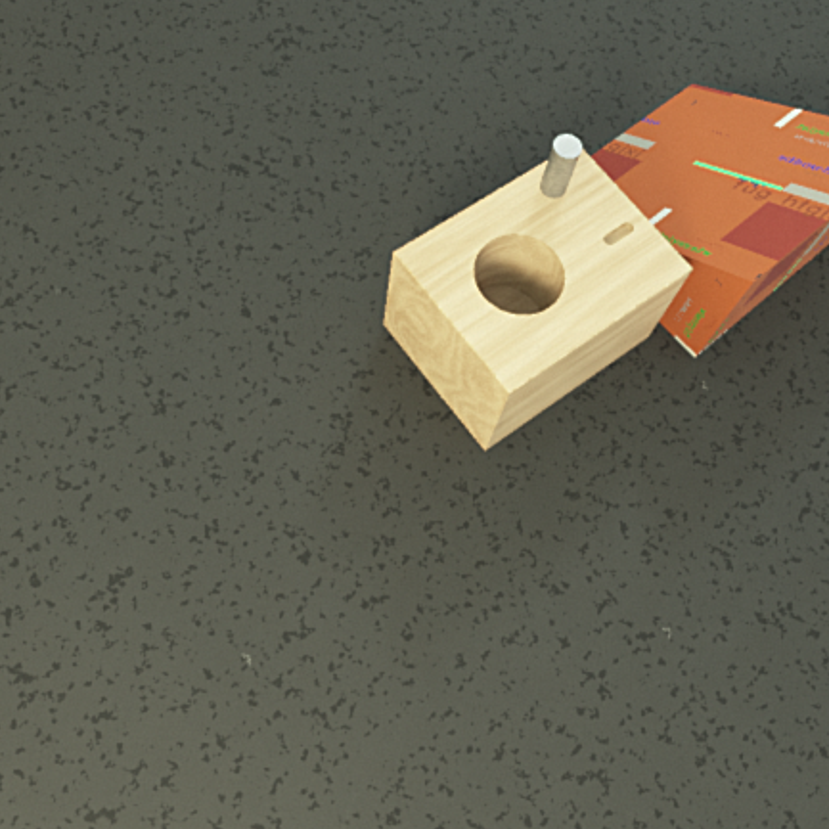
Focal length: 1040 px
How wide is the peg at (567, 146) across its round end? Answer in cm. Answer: 1.0
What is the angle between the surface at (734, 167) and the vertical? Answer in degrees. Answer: 57
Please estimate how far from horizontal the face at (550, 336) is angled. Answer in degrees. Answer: 0
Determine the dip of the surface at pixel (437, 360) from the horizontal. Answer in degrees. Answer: 90
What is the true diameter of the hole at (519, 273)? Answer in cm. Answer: 3.3
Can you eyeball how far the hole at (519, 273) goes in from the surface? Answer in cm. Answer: 3.8
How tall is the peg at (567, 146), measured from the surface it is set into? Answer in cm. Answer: 2.5
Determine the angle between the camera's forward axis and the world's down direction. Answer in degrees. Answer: 23
